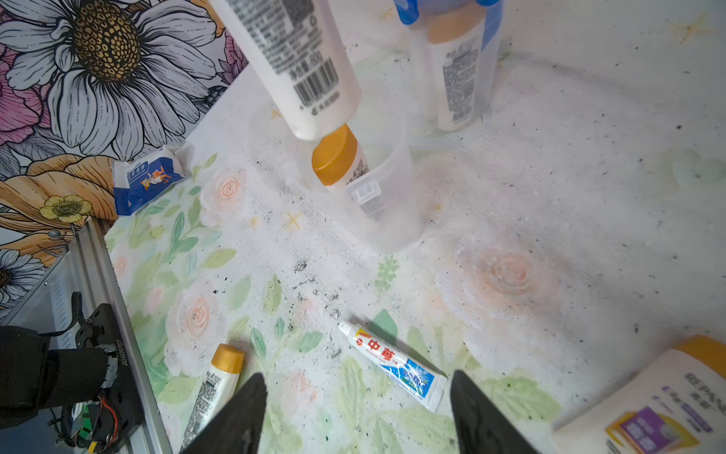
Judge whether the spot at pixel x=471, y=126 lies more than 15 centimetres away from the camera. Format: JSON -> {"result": true}
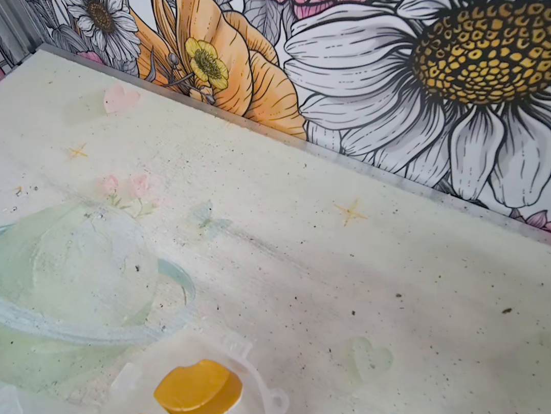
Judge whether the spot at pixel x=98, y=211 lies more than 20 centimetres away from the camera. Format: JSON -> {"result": true}
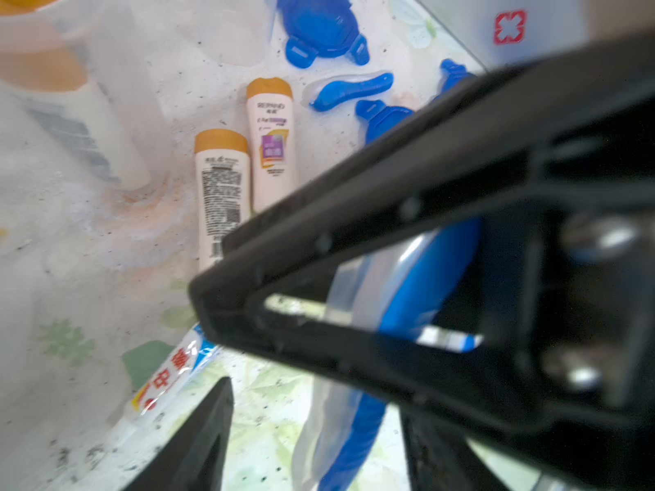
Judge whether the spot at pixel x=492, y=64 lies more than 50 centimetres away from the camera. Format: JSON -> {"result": false}
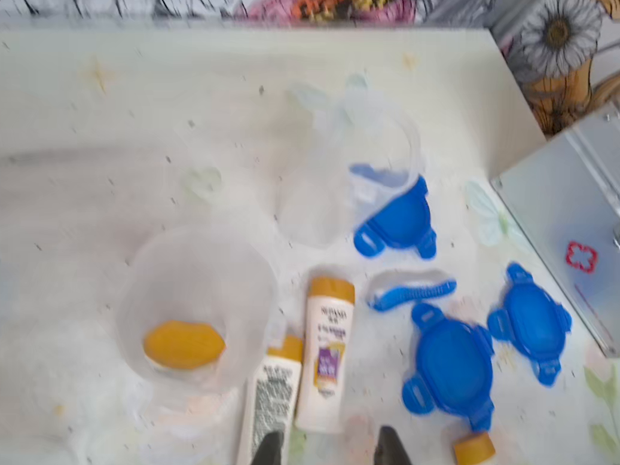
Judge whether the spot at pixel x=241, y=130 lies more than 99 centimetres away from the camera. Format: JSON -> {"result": false}
